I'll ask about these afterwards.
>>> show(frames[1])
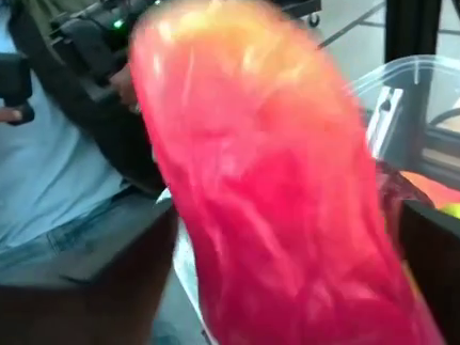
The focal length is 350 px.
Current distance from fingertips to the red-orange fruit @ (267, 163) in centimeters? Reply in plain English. Straight-line range from the fingertips to the red-orange fruit @ (267, 163): 2.5 cm.
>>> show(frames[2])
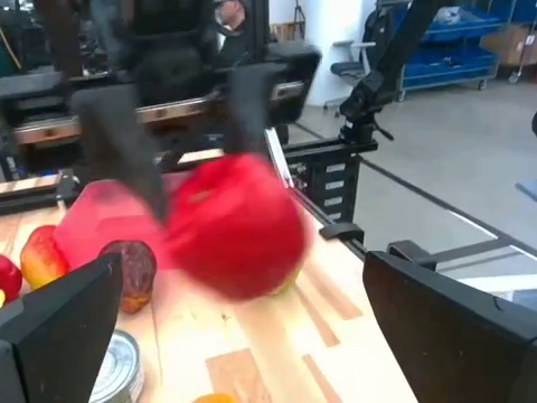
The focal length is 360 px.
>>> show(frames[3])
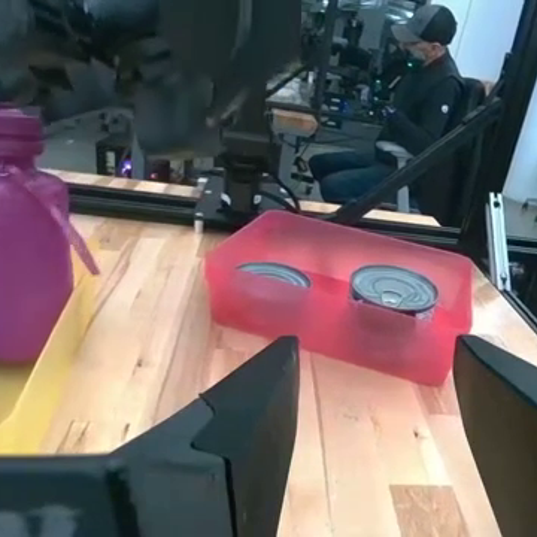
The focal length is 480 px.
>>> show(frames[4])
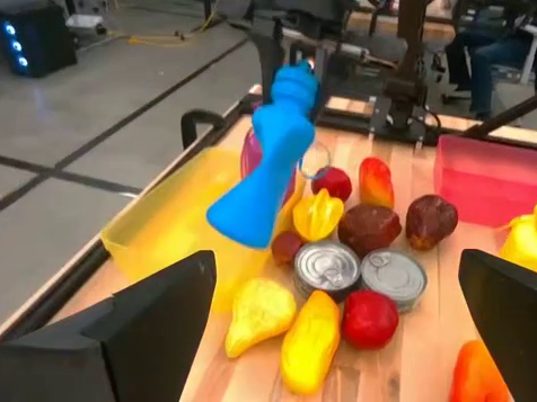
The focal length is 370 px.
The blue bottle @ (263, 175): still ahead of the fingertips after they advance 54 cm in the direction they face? no
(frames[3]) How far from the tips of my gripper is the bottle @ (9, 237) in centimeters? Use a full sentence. Distance from the claw tips to the bottle @ (9, 237) is estimated at 31.2 cm.
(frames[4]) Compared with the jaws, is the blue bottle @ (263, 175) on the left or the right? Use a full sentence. To grasp the blue bottle @ (263, 175), the jaws have to slide left.
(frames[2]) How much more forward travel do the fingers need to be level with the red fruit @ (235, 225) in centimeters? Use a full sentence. Counting only the direction the gripper points, the red fruit @ (235, 225) is ahead of the jaw tips by 3.0 cm.
